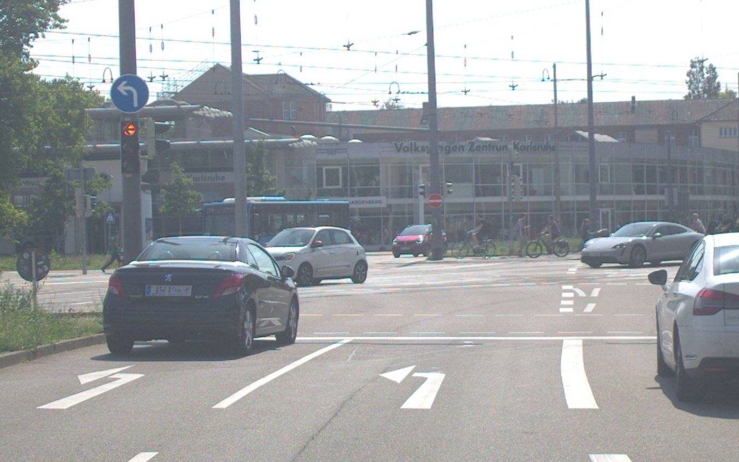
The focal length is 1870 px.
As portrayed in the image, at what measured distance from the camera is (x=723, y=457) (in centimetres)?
1239

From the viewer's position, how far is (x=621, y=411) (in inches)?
603

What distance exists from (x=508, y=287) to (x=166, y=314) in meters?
21.4

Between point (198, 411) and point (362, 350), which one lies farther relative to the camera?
point (362, 350)

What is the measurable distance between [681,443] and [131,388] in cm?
606

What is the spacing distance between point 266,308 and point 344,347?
1.80m

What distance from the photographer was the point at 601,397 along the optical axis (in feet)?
53.9

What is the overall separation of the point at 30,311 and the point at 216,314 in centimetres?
491

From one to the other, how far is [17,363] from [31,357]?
2.18 feet

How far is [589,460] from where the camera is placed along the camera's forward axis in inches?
483

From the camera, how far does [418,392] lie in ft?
55.6

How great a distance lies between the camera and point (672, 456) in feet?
40.7

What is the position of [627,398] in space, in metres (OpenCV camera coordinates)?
(2.27, 1.47, 16.48)

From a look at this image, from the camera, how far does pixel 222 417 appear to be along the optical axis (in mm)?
14693

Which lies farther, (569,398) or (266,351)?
(266,351)

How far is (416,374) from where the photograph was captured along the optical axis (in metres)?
19.0

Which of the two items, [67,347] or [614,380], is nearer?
[614,380]

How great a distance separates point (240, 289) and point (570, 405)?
257 inches

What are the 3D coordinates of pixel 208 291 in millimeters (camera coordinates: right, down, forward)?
(-1821, 677, 21237)

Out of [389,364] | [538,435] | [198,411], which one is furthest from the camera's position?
[389,364]

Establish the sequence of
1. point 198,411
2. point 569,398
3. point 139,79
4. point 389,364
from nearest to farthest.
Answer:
1. point 198,411
2. point 569,398
3. point 389,364
4. point 139,79

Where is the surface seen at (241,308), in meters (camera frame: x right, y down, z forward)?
(-1.46, 0.88, 21.36)

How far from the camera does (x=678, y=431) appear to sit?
13933 millimetres
